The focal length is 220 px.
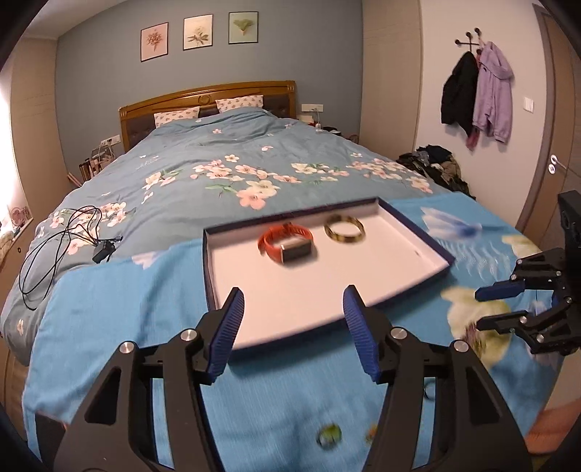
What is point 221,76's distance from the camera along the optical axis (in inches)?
66.67

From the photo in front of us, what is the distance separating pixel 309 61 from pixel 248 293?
2.494 m

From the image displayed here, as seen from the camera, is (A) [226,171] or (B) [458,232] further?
(A) [226,171]

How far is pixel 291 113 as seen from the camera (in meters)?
2.064

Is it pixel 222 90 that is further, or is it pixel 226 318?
pixel 222 90

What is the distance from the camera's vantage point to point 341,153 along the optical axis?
105.4 centimetres

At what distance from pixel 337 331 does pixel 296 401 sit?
80mm

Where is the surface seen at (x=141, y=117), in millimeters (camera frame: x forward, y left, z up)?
(1550, 1451, 1110)

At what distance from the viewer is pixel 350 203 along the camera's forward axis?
364 millimetres

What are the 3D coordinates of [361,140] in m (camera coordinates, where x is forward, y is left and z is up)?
(2.516, -0.848, 1.160)

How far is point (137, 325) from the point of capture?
18.5cm

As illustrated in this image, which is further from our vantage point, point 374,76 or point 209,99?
point 374,76

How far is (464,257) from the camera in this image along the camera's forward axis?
0.936ft

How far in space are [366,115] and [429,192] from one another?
2054 millimetres

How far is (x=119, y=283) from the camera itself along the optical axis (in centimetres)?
23.4

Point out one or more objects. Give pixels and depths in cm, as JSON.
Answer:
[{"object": "tray", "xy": [417, 232], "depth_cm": 30.5}]

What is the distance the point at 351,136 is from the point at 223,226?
2639mm

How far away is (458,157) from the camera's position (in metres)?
1.335
